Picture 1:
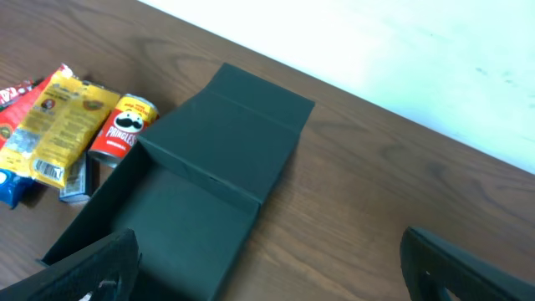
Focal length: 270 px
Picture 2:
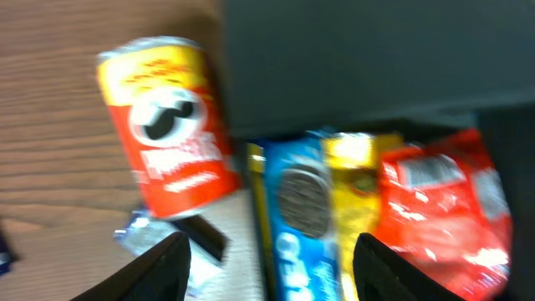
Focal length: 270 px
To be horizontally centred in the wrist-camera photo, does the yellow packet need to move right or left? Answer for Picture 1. right
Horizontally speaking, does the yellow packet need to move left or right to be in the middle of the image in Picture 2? left
